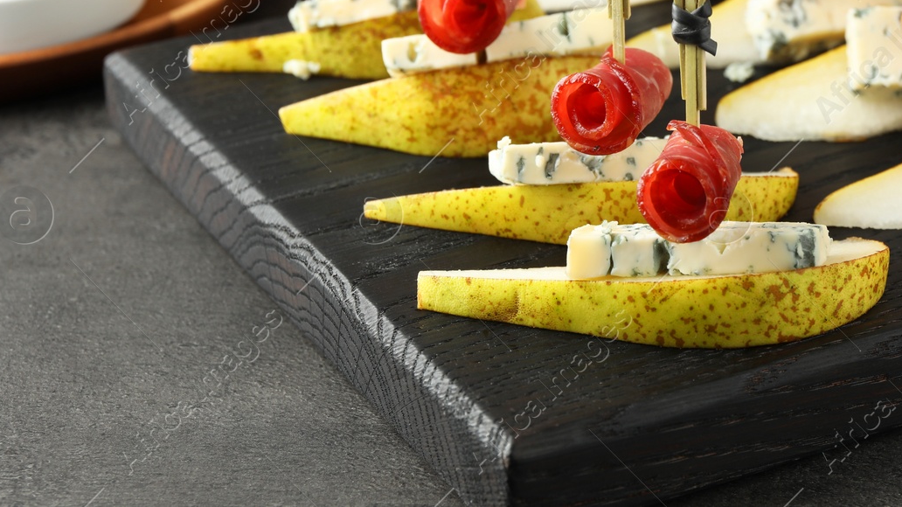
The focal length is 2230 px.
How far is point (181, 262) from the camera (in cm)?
49.2
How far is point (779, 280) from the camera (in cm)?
42.1
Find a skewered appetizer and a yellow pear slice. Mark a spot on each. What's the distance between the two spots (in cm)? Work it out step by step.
Skewered appetizer: pixel (674, 198), depth ≈ 41.9 cm
Yellow pear slice: pixel (674, 302), depth ≈ 42.0 cm
Gap in the image plane ≈ 2.0 cm
Depth gap = 42.0 - 41.9 = 0.1 cm
Total distance = √(gap in the image plane² + depth gap²) = √(2.0² + 0.1²) = 2.0 cm
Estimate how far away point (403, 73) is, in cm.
49.7
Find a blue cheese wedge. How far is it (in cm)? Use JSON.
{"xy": [697, 255], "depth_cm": 42.6}
